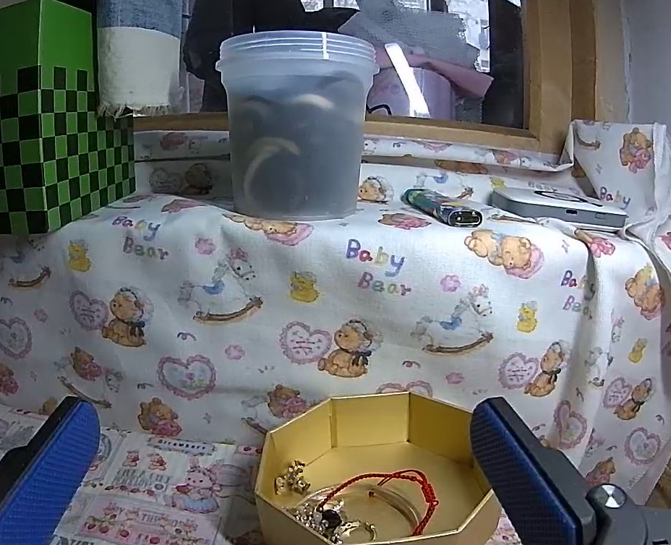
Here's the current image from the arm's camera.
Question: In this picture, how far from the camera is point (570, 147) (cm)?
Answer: Approx. 33.8 cm.

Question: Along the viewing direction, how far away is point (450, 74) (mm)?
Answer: Approx. 406 mm.

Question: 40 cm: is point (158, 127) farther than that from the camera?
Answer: No.

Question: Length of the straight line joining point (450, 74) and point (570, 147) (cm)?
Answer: Approx. 14.3 cm.

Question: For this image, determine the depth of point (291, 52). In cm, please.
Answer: Approx. 21.5 cm.

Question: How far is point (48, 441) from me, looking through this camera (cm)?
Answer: Approx. 7.5 cm.

